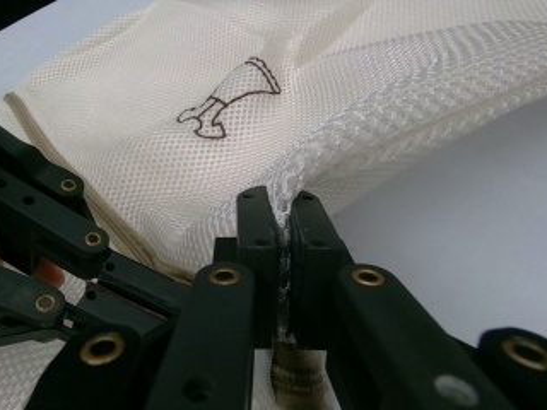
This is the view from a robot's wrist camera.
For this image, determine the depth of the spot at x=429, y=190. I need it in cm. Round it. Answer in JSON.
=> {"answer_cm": 20}
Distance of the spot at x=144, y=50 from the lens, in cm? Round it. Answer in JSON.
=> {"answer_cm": 33}
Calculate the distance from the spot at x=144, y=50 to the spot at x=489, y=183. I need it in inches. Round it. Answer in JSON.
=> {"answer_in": 12}
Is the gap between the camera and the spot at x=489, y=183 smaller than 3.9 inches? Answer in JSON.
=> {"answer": false}
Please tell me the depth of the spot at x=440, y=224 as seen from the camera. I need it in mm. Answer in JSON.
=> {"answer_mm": 184}
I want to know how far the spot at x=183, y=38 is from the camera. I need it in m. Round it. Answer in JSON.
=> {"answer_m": 0.33}
